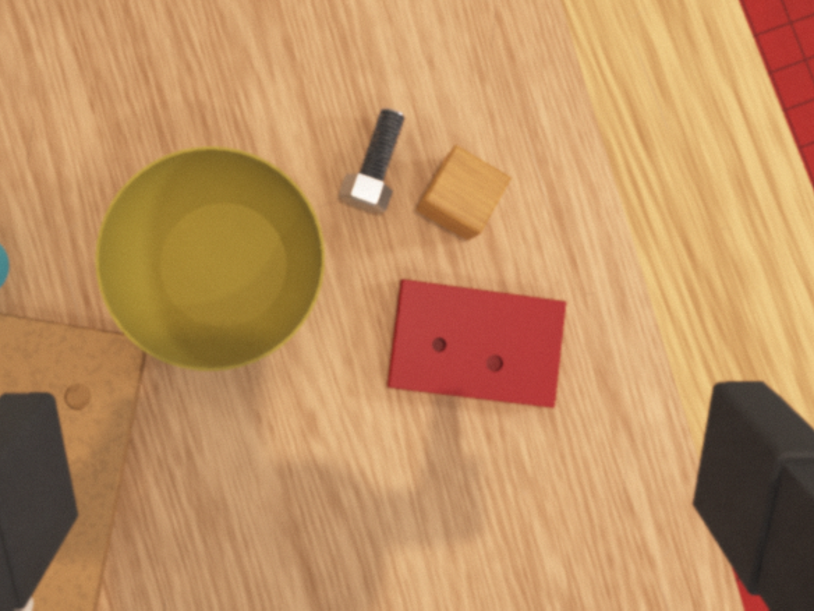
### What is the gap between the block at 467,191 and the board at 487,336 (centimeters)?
2.1 centimetres

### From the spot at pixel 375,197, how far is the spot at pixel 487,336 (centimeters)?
7.7 centimetres

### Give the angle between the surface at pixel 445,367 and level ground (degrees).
0 degrees

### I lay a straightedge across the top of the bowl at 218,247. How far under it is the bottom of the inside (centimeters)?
3.4 centimetres

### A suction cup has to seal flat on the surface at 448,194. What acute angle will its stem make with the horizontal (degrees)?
90 degrees

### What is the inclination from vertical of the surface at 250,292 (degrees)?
90 degrees

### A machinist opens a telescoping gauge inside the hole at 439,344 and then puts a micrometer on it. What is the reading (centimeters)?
0.6 centimetres

